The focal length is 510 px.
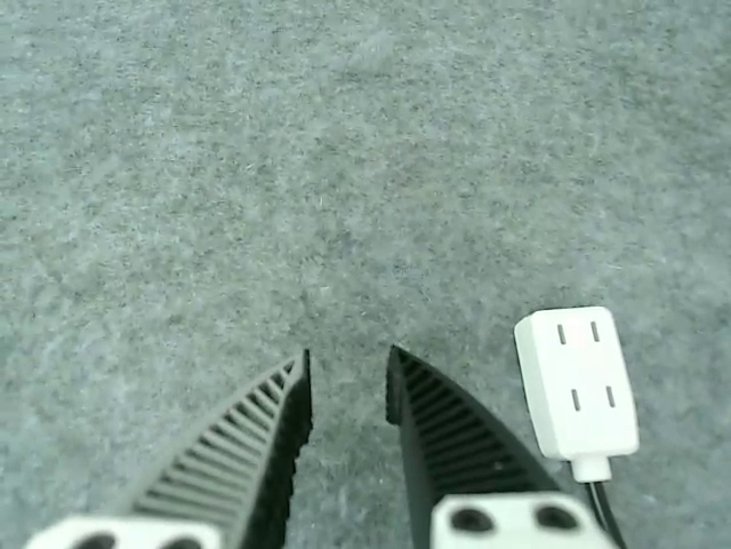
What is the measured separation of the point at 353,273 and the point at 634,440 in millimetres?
112

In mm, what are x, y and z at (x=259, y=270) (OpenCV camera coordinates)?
(-41, -1, 203)

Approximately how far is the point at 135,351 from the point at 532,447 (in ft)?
0.47

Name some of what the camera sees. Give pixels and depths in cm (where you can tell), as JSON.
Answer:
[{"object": "black cord", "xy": [605, 516]}, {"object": "white outlet block", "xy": [573, 383], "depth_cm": 17.0}]

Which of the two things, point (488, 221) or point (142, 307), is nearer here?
point (142, 307)

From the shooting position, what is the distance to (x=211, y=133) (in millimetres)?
231

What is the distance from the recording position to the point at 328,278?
203mm

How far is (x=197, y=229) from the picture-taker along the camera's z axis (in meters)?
0.21

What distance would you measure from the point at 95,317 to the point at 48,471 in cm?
5.3

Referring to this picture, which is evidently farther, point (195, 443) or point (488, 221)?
point (488, 221)

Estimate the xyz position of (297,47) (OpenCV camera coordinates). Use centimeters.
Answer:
(-3.3, -11.2, 25.7)

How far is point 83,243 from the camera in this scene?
0.667 ft

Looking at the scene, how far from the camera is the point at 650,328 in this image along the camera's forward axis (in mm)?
202

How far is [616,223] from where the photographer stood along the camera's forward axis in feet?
0.73

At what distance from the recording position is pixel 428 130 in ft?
0.79

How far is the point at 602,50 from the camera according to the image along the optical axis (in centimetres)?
27.1

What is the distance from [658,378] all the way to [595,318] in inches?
1.64

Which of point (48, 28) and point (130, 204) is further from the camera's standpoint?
point (48, 28)
